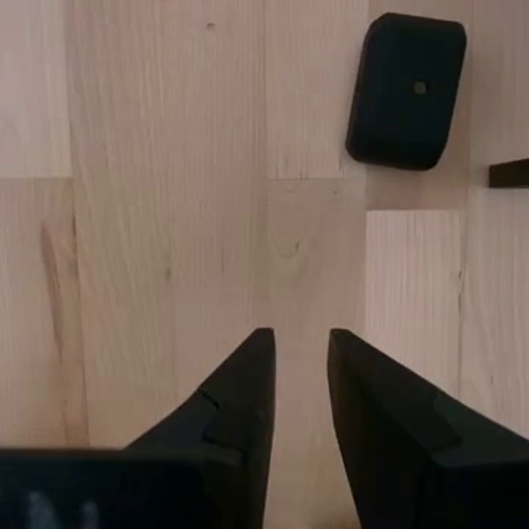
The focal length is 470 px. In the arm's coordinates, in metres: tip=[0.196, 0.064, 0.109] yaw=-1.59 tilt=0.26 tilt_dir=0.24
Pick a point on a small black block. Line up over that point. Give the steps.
Small black block: pixel (413, 44)
Spot straight below the gripper: (294, 273)
Gap right in the picture ≈ 0.048 m
Gap up in the picture ≈ 0.100 m
Picture right, in the arm's axes = (cos(yaw), sin(yaw)) = (cos(-1.59), sin(-1.59)) = (-0.019, -1.000)
Picture up, in the arm's axes = (-sin(yaw), cos(yaw)) = (1.000, -0.019)
Move = gap right * picture right + gap up * picture up = 0.048 * (-0.019, -1.000) + 0.100 * (1.000, -0.019) = (0.099, -0.050) m
Goal = tip + move = (0.196, 0.064) + (0.099, -0.050) = (0.295, 0.014) m
Length of the move = sqrt(0.099^2 + (-0.050)^2) = 0.111 m
Lined up before the move (within 0.02 m)? 0.111 >= 0.02, so no
